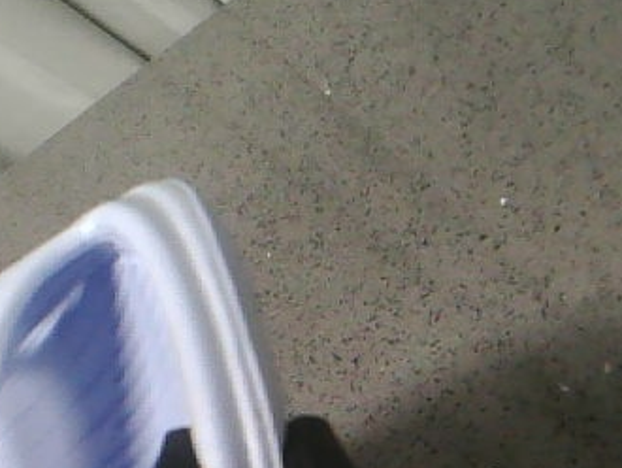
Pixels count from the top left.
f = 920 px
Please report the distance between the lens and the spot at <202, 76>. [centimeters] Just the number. 59.1
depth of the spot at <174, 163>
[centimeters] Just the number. 56.3
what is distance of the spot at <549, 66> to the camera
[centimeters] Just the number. 39.3
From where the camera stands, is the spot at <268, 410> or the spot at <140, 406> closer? spot at <268, 410>
